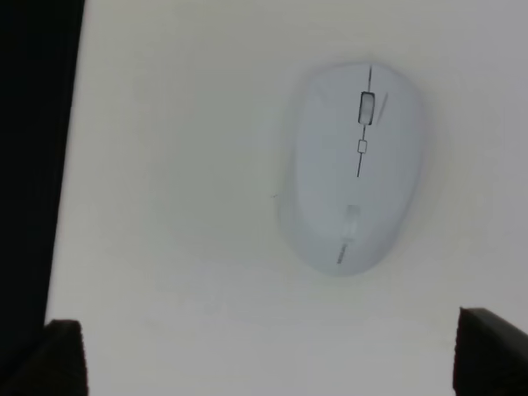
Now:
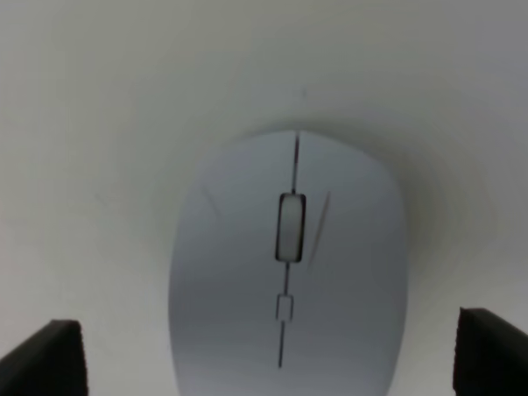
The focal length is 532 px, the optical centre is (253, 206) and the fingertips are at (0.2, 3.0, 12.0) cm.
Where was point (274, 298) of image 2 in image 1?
[356, 141]
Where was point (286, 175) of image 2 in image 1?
[364, 83]
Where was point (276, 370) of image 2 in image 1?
[354, 177]
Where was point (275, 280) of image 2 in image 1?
[357, 133]
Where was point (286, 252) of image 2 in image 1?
[364, 120]
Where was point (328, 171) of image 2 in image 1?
[386, 83]
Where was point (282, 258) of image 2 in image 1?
[361, 122]
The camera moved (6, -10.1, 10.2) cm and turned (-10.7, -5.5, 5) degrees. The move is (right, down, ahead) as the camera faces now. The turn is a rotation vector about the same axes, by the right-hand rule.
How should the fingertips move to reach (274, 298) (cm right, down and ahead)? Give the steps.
In image 1: (356, 141)
Lens distortion: small
With the camera's turn undone = (356, 141) rotated by (10.7, 5.5, -5) degrees = (405, 22)
Disparity in y = 22 − 298 = -276 px
Pixels from centre = 22 − 206 = -184 px
Depth = (focal length × move down − pixels from centre × move ahead) / disparity = (532 × (-10.1) − (-184) × 10.2) / (-276) = (-5373.2 − (-1876.8)) / (-276) = -3496.4 / (-276) = 12.7 cm
Right of the camera = (x − centre x) × depth / focal length = (274 − 253) × 12.7 / 532 = 0.5 cm
Down from the camera = (y − centre y) × depth / focal length = (298 − 206) × 12.7 / 532 = 2.2 cm
From the fingertips = (right, down, depth) − fingertips = (0.5, 2.2, 12.7) − (0.2, 3.0, 12.0) = (0.3, -0.8, 0.7) cm
Between the fingers? maybe
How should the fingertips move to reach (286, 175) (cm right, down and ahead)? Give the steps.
In image 1: (364, 83)
Lens distortion: small
With the camera's turn undone = (364, 83) rotated by (10.7, 5.5, -5) degrees = (411, -45)
Disparity in y = -45 − 175 = -220 px
Pixels from centre = -45 − 206 = -251 px
Depth = (focal length × move down − pixels from centre × move ahead) / disparity = (532 × (-10.1) − (-251) × 10.2) / (-220) = (-5373.2 − (-2560.2)) / (-220) = -2813 / (-220) = 12.8 cm
Right of the camera = (x − centre x) × depth / focal length = (286 − 253) × 12.8 / 532 = 0.8 cm
Down from the camera = (y − centre y) × depth / focal length = (175 − 206) × 12.8 / 532 = -0.7 cm
From the fingertips = (right, down, depth) − fingertips = (0.8, -0.7, 12.8) − (0.2, 3.0, 12.0) = (0.6, -3.7, 0.8) cm
Between the fingers? no
